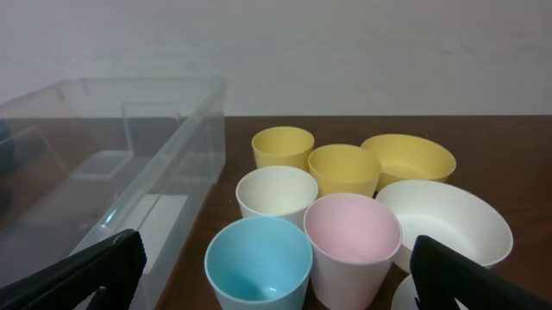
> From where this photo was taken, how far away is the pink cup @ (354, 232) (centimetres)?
Roughly 26.0 centimetres.
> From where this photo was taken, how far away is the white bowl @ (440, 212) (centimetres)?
Roughly 32.2 centimetres.
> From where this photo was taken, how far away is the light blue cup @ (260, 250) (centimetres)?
Roughly 24.4 centimetres.
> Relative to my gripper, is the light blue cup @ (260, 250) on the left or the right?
Left.
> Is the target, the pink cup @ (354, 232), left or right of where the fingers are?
Right.
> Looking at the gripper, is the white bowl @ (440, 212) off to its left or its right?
Right.
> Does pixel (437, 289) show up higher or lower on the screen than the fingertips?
Lower.
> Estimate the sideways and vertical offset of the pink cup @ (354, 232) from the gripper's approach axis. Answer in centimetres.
Right 7.4 centimetres, down 10.3 centimetres.
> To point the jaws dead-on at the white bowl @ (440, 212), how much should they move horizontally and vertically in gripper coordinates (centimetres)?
Right 19.2 centimetres, down 12.5 centimetres.
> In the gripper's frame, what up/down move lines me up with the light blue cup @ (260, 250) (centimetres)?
Down 10.7 centimetres.
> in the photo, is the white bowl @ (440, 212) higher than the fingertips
Yes.
